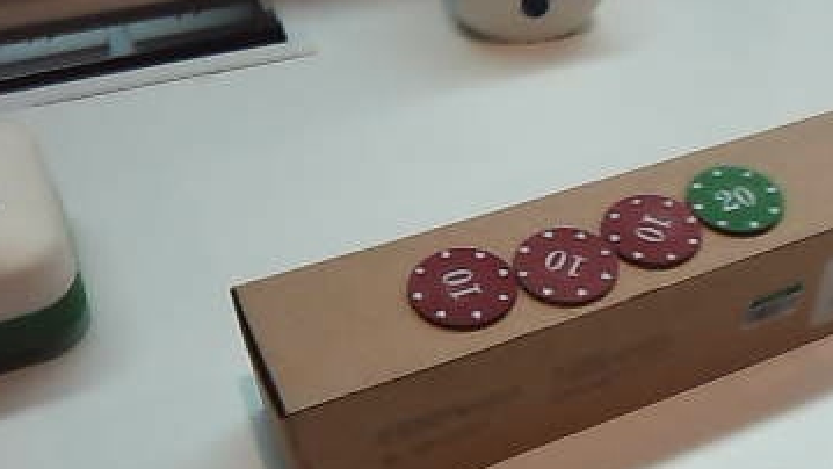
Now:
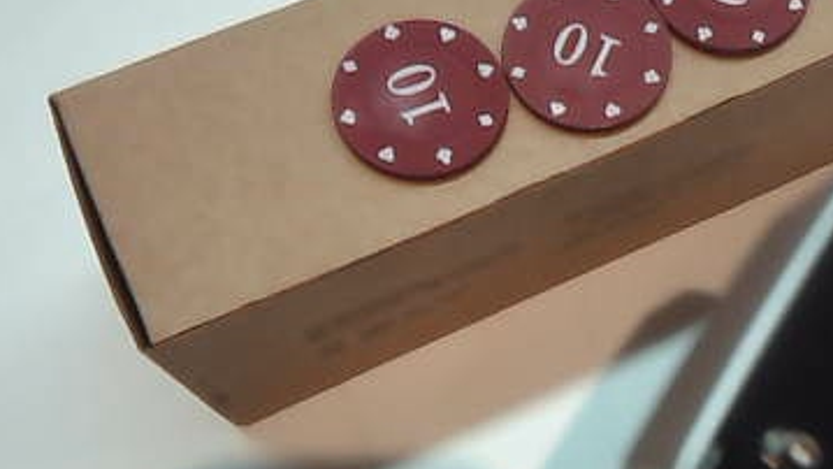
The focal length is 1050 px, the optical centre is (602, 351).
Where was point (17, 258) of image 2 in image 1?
[167, 427]
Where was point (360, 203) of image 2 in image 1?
[422, 340]
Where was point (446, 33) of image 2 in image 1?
[479, 255]
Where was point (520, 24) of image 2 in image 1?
[525, 250]
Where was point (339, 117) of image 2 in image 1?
[412, 295]
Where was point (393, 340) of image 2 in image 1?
[431, 464]
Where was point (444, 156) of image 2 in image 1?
[476, 315]
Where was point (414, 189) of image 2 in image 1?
[457, 334]
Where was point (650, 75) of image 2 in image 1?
[605, 275]
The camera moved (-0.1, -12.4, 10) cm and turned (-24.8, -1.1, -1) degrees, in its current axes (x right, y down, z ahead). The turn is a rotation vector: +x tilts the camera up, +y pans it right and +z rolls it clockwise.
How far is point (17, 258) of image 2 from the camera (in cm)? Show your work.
Match in image 1: (167, 427)
Lens distortion: small
Corrected for the turn = (167, 427) rotated by (24.8, 1.1, 1) degrees = (165, -52)
Disparity in y = -52 − 258 = -310 px
Pixels from centre = -52 − 351 = -403 px
Depth = (focal length × move down − pixels from centre × move ahead) / disparity = (1050 × (-12.4) − (-403) × 10) / (-310) = (-13020 − (-4030)) / (-310) = -8990 / (-310) = 29.0 cm
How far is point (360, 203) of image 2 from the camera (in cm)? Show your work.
Match in image 1: (422, 340)
Lens distortion: small
Corrected for the turn = (422, 340) rotated by (24.8, 1.1, 1) degrees = (429, -150)
Disparity in y = -150 − 203 = -353 px
Pixels from centre = -150 − 351 = -501 px
Depth = (focal length × move down − pixels from centre × move ahead) / disparity = (1050 × (-12.4) − (-501) × 10) / (-353) = (-13020 − (-5010)) / (-353) = -8010 / (-353) = 22.7 cm
